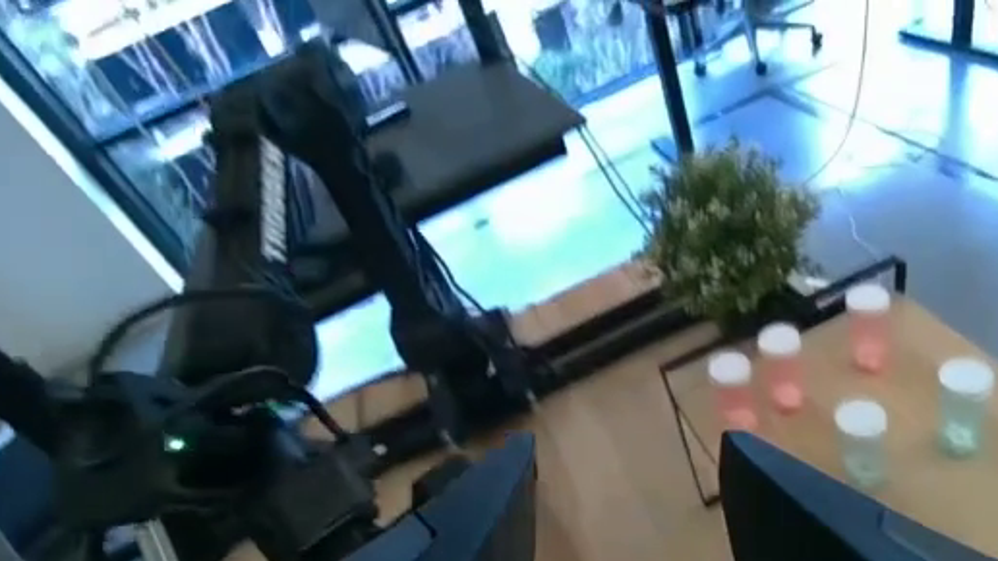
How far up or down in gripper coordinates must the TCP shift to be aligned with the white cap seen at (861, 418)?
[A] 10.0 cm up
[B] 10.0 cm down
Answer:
B
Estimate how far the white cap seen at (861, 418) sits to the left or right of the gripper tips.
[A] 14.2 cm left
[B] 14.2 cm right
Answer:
B
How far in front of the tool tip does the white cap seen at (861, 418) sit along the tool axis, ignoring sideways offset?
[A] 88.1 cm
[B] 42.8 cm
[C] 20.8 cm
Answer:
C
